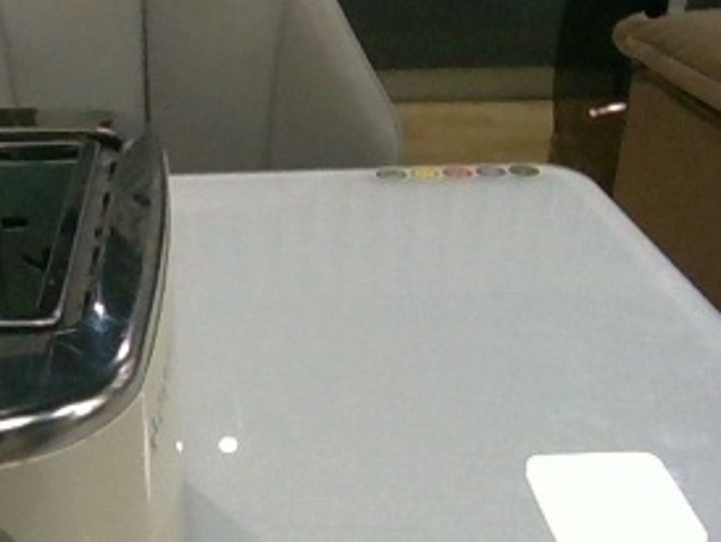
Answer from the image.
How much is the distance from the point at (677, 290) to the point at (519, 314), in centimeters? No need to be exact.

12

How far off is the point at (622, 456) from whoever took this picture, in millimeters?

567

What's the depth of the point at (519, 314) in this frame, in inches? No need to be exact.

27

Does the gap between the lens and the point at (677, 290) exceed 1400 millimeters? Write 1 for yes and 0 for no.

0

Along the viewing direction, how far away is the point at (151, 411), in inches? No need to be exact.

11

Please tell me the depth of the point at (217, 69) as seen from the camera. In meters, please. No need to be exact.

1.03

